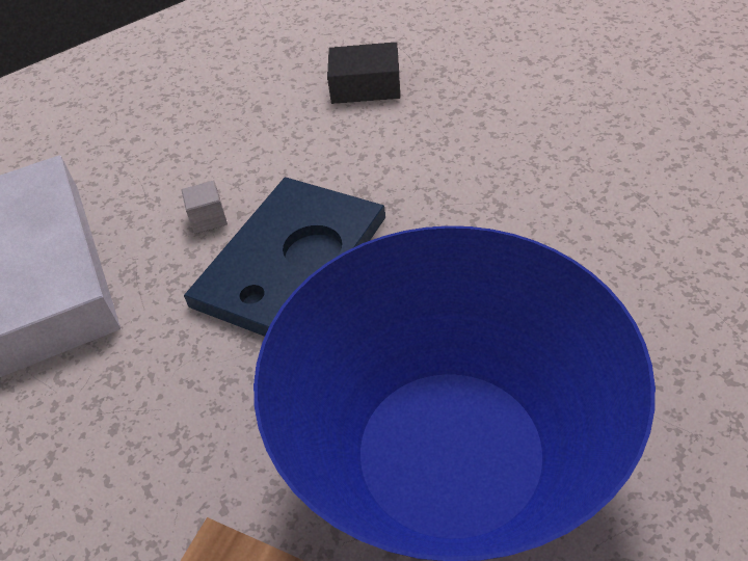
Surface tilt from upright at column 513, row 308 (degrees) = 27
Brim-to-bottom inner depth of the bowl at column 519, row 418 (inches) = 2.6
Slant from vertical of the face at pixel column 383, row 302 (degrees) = 26
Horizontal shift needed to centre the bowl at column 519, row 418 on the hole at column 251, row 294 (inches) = 5.5
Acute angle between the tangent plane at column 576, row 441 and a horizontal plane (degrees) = 62
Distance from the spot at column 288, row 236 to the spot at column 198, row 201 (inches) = 2.4
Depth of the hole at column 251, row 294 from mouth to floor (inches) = 0.3
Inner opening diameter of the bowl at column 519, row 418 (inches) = 5.8
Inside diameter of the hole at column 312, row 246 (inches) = 1.3
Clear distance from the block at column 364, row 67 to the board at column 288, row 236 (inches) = 3.6
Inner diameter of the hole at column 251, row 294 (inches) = 0.5
